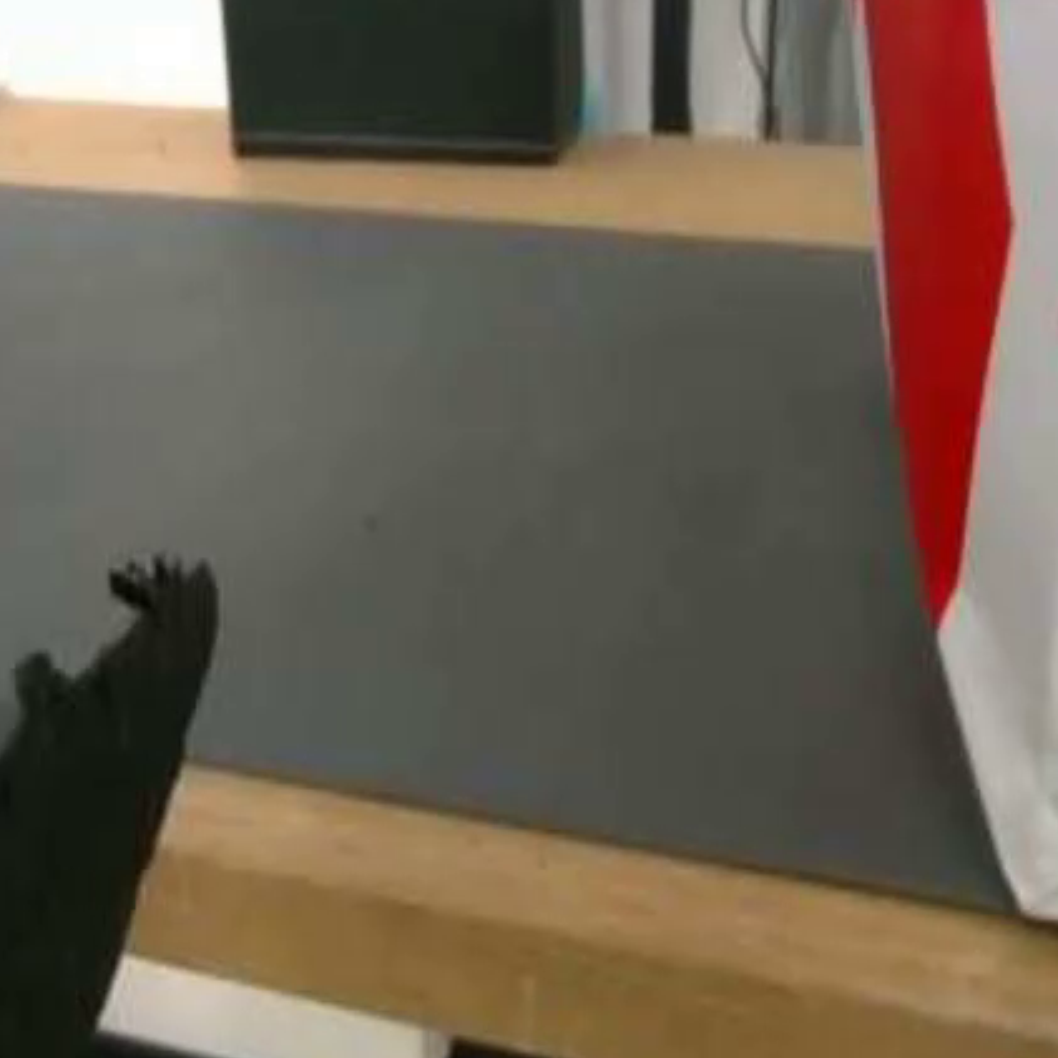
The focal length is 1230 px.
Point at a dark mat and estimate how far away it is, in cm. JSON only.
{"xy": [164, 410], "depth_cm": 40.5}
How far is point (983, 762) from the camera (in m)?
0.212
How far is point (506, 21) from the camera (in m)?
0.706
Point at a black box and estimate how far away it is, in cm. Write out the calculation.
Location: (405, 46)
Endpoints: (224, 46), (579, 46)
Size in the image = 579 − 224 = 355 px
Real size ≈ 21.2 cm
Depth = focal length × real size ÷ size in the image = 1230 × 21.2 ÷ 355 = 73.5 cm
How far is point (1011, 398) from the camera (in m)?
0.196
